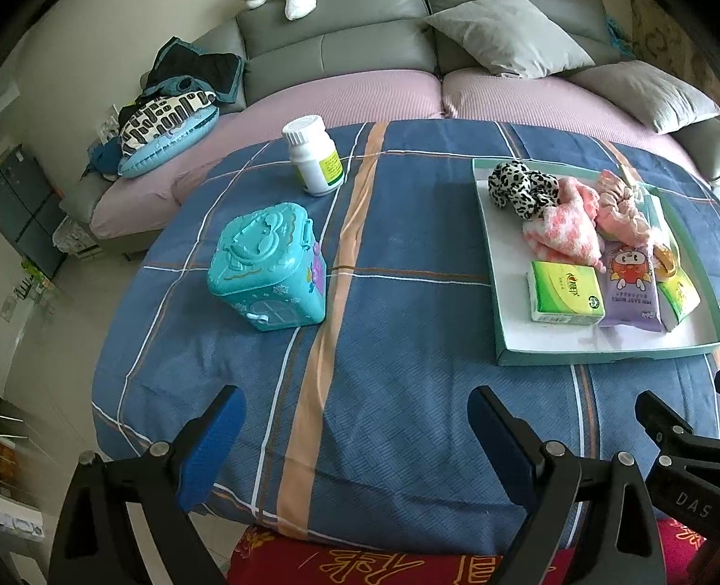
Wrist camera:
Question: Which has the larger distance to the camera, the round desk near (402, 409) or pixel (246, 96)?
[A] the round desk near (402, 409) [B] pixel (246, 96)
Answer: B

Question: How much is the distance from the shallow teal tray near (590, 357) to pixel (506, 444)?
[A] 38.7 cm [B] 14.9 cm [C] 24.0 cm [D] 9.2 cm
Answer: B

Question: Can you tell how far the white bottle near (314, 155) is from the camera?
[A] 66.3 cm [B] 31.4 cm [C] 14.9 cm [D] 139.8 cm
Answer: B

